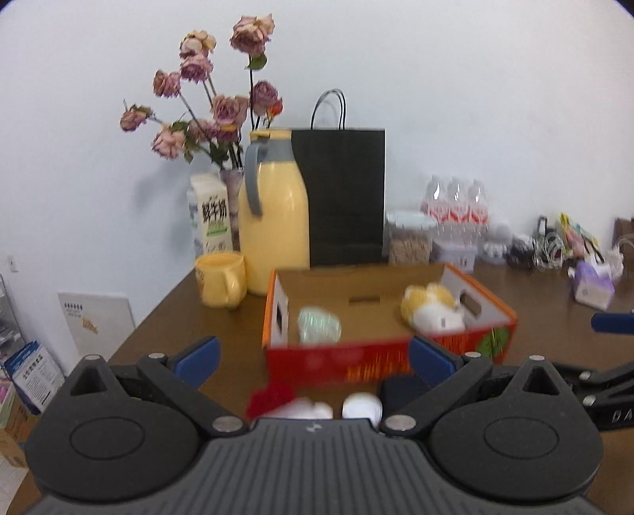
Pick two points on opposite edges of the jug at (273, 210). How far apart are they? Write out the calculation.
Actual span ≈ 13.2 cm
Opposite edges: (238, 213), (308, 209)
Apparent span = sqrt((308 - 238)^2 + (213 - 209)^2) = 70 px
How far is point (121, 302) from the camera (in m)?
0.88
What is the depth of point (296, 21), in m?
0.59
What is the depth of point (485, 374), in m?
0.08
